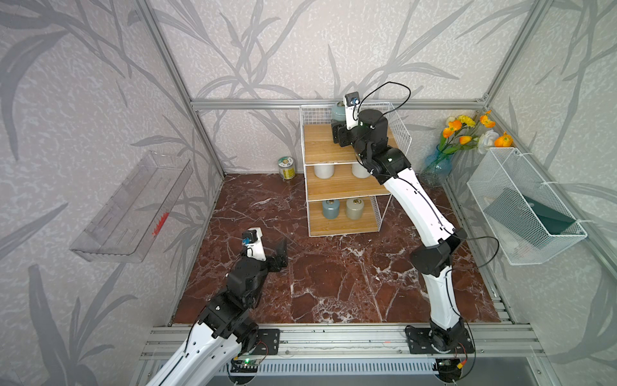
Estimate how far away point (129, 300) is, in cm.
69.3
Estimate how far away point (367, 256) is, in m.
0.941
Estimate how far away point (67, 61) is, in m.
0.525
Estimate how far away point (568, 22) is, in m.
0.663
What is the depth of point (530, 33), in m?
0.760
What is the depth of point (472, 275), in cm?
89.0
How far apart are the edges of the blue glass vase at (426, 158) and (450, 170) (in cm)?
11.6
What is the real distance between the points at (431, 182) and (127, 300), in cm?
125.5
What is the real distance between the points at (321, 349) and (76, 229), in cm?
72.0
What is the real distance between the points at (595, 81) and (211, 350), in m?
1.118
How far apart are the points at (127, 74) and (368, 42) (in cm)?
75.6
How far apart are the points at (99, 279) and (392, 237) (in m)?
0.949
